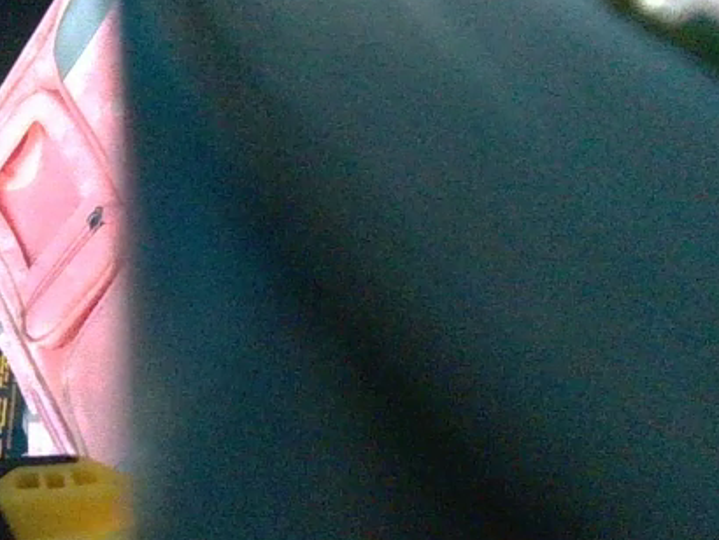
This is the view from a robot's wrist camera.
Along the viewing direction, how far away is the surface at (51,349)?
It's 13.7 in away.

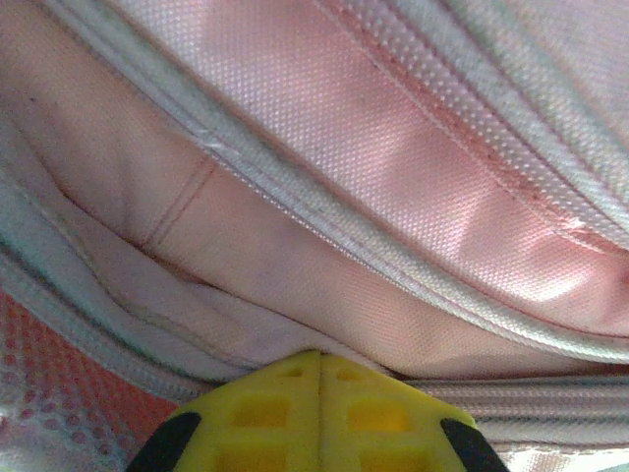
Along the viewing direction, how far away is the surface at (258,371)?
It's 3.1 in away.

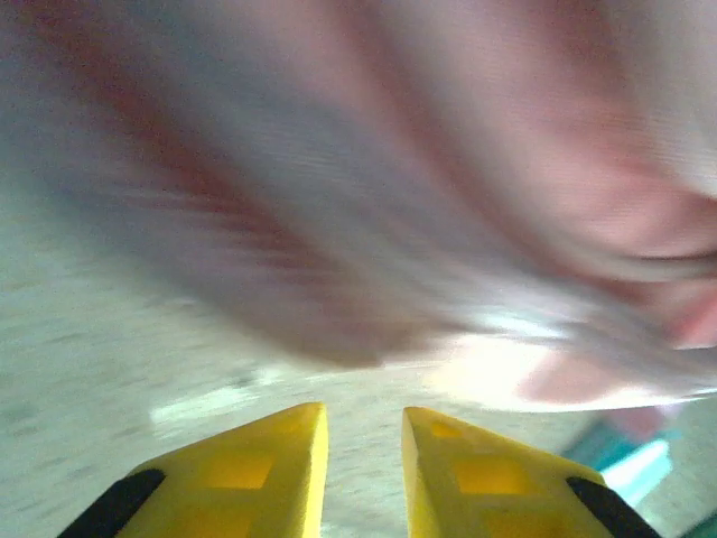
Along the viewing direction, how far away is the surface at (312,443)?
It's 2.9 in away.

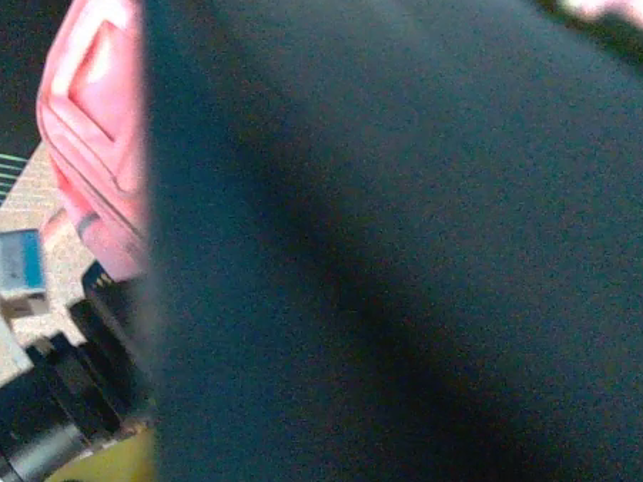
Along the viewing direction, how far away is the surface at (77,311)?
It's 10.8 in away.

